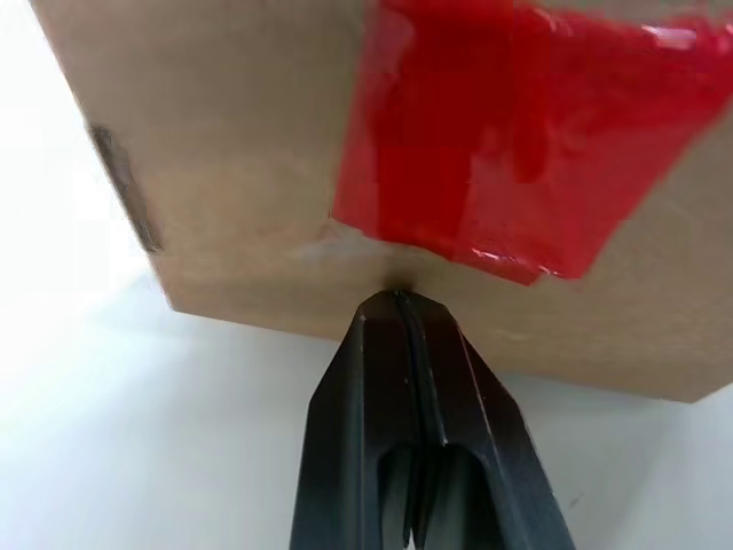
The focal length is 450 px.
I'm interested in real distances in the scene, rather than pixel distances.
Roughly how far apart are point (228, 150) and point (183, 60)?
14 millimetres

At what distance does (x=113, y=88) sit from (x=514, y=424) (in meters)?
0.076

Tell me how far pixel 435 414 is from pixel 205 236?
0.185 ft

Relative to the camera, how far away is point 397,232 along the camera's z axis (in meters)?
0.079

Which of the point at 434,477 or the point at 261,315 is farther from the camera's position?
the point at 261,315

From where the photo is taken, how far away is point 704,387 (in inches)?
4.14

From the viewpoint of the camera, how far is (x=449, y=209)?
0.073 meters

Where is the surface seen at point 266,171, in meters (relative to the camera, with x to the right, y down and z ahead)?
(-0.016, -0.017, 0.074)

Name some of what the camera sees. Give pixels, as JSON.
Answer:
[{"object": "red tape", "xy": [504, 148]}]

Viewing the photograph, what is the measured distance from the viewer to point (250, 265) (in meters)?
0.093

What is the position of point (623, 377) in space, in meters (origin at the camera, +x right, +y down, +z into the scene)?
(0.060, 0.024, 0.104)

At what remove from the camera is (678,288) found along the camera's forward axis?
79mm

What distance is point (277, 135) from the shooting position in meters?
0.069

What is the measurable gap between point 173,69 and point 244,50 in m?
0.012

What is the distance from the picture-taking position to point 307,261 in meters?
0.090

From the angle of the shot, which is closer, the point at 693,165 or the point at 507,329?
the point at 693,165

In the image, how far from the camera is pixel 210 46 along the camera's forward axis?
0.061m
